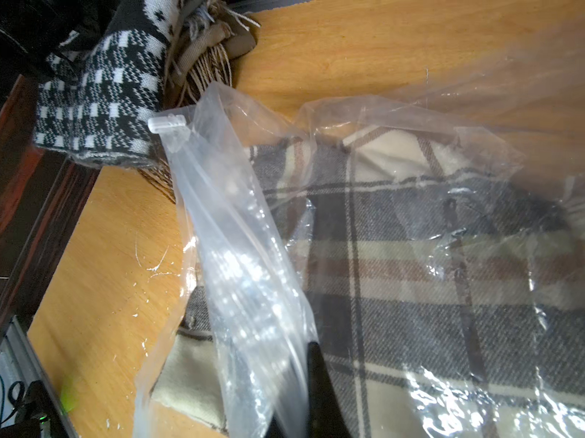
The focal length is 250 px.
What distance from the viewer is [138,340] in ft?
1.185

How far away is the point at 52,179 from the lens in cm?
55.3

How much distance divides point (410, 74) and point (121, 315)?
0.510 metres

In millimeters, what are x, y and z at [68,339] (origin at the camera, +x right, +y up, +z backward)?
(-396, -200, -442)

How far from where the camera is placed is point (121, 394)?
0.351 metres

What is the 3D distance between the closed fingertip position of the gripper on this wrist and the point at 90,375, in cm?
47.0

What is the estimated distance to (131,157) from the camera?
11.66 inches

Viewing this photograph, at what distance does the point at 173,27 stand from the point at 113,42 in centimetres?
7.0

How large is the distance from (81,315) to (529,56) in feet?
2.291

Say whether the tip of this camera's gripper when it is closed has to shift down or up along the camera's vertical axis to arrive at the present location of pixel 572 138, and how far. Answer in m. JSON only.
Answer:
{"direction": "up", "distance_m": 0.107}

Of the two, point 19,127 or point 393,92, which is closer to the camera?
point 393,92

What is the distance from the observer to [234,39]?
1.269 ft

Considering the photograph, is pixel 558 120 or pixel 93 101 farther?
pixel 93 101

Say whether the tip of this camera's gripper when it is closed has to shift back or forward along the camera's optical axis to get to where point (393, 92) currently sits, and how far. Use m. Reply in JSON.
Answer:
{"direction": "forward", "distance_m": 0.173}

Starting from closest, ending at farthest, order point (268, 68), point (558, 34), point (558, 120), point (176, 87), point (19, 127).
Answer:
1. point (558, 120)
2. point (558, 34)
3. point (176, 87)
4. point (268, 68)
5. point (19, 127)

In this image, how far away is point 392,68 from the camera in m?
0.278

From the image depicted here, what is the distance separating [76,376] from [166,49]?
1.593 feet

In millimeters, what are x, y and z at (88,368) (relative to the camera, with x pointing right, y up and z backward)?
(-326, -223, -398)

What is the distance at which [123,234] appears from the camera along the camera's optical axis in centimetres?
44.5

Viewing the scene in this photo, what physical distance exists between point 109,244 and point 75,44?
0.974 ft

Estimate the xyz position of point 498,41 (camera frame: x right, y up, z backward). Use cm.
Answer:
(19.9, 16.0, -23.3)

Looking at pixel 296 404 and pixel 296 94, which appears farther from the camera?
pixel 296 94

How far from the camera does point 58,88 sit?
36.0cm

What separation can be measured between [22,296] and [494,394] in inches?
33.11

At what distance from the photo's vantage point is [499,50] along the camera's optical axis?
0.230 metres

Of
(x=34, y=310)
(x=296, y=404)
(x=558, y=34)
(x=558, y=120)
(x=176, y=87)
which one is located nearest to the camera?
(x=296, y=404)

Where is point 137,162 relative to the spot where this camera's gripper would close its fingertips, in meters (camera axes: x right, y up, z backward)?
(-0.195, 0.116, -0.213)
